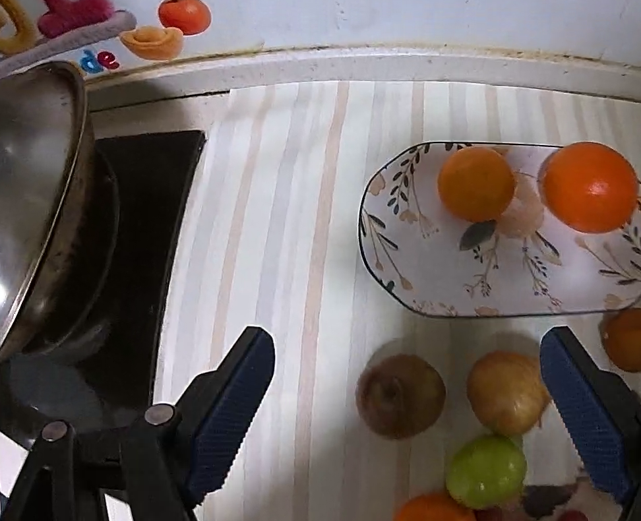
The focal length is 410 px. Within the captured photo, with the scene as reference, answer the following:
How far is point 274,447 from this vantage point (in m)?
0.312

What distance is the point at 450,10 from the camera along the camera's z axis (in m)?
0.307

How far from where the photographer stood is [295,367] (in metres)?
0.329

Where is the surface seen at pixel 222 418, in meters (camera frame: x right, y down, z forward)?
(-0.024, 0.037, 0.088)

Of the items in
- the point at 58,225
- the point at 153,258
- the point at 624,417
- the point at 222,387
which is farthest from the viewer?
the point at 153,258

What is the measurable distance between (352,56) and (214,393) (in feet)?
1.221

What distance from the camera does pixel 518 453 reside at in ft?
0.785

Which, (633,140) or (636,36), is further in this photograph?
(633,140)

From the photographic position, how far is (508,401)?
23.5 centimetres

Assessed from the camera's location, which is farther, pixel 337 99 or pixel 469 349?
pixel 337 99

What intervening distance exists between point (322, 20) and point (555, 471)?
1.508 feet

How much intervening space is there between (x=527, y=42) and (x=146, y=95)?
1.494 ft

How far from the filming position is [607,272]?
28.6cm

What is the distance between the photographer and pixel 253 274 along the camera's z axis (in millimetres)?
362

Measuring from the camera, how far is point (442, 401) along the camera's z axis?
0.264 metres

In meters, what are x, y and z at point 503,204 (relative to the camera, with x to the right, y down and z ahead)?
(0.143, -0.044, 0.293)

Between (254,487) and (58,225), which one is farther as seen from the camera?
(254,487)

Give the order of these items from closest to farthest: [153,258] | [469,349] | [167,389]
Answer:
[469,349], [167,389], [153,258]

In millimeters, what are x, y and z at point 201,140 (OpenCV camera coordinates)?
(-135, -127, 419)

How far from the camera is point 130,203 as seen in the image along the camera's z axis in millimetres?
412

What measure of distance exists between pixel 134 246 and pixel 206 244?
86 millimetres

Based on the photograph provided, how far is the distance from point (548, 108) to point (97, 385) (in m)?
0.552

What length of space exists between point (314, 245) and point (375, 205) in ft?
0.215
